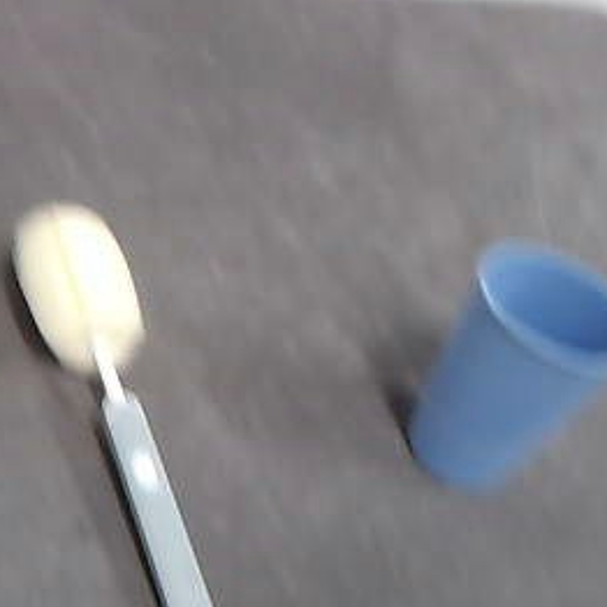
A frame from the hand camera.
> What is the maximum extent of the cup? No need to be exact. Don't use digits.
five inches
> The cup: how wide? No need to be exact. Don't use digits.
three inches
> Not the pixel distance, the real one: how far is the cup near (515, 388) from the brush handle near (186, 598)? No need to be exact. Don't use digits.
seven inches
